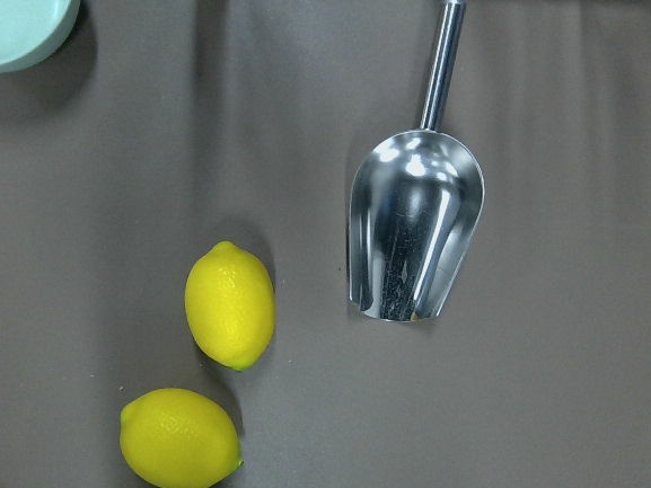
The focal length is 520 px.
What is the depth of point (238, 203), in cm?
41.6
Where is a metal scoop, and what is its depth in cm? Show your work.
Location: (416, 198)
Edges: (379, 145), (482, 181)
Size in pixels = sqrt((482 - 379)^2 + (181 - 145)^2) = 109 px
Physical size ≈ 8.0 cm
Distance from the camera = focal length * physical size / size in pixels = 520 * 8.0 / 109 = 38.2 cm
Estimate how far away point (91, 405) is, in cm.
41.1
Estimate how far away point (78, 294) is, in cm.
41.2
